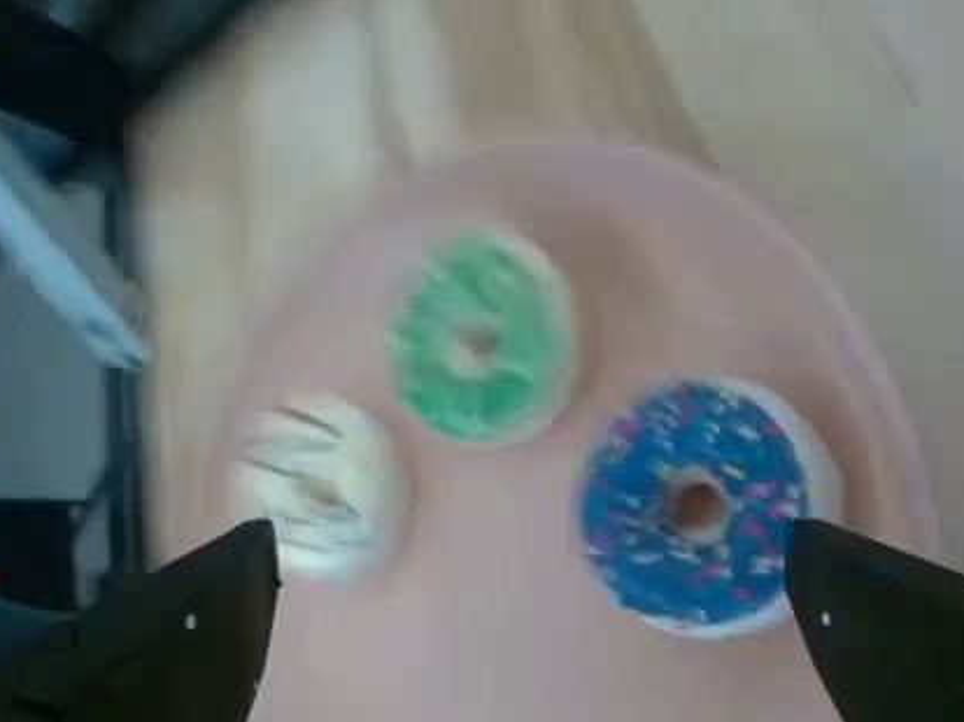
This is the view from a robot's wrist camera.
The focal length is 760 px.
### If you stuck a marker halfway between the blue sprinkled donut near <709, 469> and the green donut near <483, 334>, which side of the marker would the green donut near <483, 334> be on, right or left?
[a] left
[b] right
a

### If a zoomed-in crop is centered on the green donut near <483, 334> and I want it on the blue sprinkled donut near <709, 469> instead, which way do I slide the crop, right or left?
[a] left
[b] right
b

